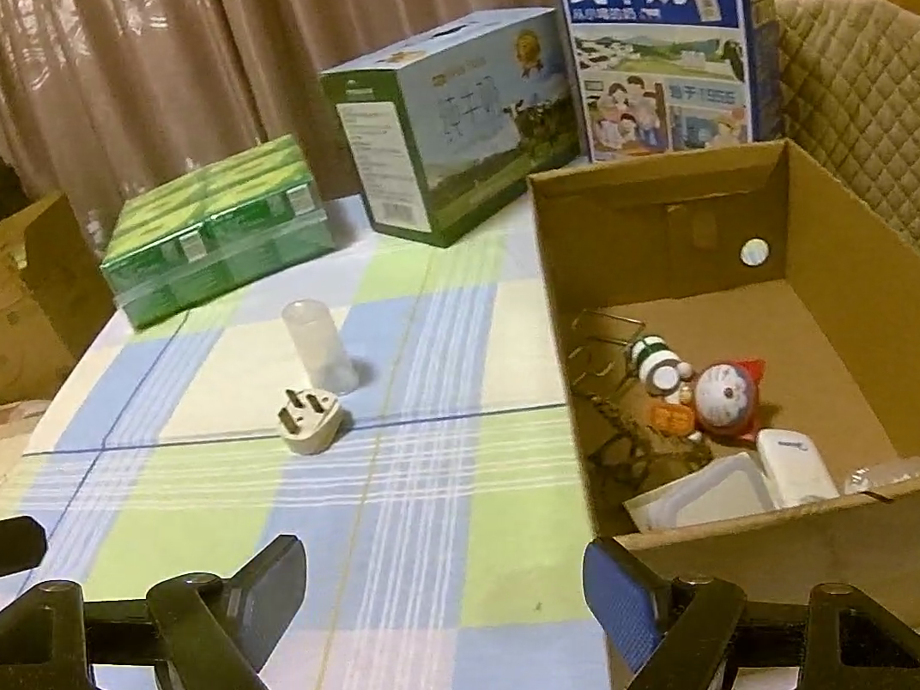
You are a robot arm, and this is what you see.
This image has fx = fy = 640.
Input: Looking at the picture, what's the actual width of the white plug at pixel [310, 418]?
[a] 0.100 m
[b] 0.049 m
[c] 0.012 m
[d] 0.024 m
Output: b
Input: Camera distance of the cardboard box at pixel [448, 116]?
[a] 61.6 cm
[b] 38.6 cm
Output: a
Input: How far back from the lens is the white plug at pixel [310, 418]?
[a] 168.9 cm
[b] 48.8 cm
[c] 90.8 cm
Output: b
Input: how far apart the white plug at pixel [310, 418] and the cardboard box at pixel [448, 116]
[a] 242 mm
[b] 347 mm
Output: b
